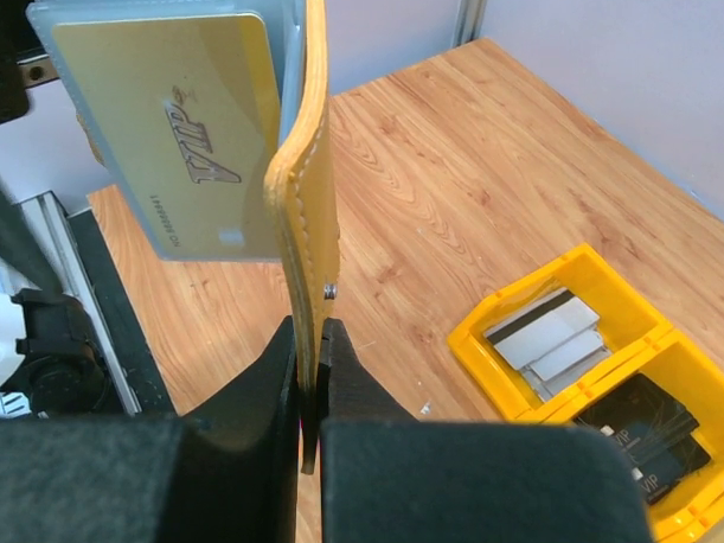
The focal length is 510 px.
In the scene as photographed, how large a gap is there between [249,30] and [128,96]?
37 millimetres

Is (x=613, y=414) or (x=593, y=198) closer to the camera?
(x=613, y=414)

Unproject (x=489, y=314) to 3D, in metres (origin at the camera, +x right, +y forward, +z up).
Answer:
(0.131, 0.533, -0.044)

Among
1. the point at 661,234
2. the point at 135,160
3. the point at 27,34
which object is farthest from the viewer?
the point at 661,234

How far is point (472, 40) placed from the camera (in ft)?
2.971

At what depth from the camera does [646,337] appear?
1.640 ft

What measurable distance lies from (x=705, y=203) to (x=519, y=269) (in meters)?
0.287

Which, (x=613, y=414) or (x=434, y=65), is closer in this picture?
(x=613, y=414)

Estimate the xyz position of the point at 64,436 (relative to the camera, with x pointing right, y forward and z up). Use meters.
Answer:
(-0.019, 0.032, -0.011)

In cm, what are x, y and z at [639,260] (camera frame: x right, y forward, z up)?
(34.2, 64.4, 1.4)

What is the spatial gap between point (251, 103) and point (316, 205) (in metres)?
0.049

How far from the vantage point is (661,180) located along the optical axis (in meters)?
0.717

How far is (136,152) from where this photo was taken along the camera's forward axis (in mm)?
138

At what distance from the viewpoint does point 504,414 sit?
0.506m

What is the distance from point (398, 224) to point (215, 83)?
54.6 centimetres

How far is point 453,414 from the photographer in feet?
1.748

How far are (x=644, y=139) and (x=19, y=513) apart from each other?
83.9 centimetres

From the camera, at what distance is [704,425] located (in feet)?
1.697

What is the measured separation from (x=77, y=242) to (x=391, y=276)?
1.353 feet

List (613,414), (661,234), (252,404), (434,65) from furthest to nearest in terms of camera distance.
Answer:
(434,65) > (661,234) > (613,414) > (252,404)

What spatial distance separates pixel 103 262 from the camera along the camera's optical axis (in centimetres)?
62.9

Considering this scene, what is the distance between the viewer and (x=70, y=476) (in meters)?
0.031

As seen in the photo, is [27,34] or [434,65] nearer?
[27,34]
